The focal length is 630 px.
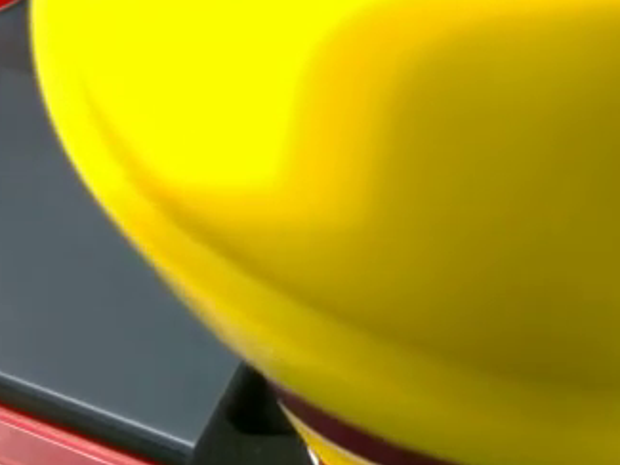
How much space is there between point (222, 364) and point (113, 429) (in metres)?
0.041

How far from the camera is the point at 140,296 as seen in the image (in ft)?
0.801

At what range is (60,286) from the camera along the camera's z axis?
24.9 cm

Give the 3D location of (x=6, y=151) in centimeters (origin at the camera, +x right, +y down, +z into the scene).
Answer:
(-12.5, -3.3, 28.5)

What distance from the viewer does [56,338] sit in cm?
23.7

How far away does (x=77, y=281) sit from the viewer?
25.0 cm

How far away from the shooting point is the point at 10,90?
0.994 ft

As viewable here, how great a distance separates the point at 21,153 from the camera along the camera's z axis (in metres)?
0.284

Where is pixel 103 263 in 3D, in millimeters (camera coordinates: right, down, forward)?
(-77, 13, 253)

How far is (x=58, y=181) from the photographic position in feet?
0.903

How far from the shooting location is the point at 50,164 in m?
0.280

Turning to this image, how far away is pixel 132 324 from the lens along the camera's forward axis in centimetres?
23.8

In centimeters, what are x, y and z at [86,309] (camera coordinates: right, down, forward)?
(-8.1, 2.9, 24.3)

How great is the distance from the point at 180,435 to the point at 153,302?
0.053m
